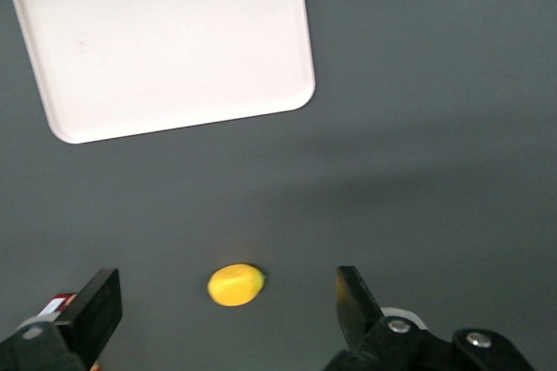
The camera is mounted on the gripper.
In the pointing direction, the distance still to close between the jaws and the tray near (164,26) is 370 millimeters.
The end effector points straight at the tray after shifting 106 millimeters left and 160 millimeters up.
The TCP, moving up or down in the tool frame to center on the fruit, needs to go 211 millimeters down.
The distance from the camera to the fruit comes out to 551 millimeters.
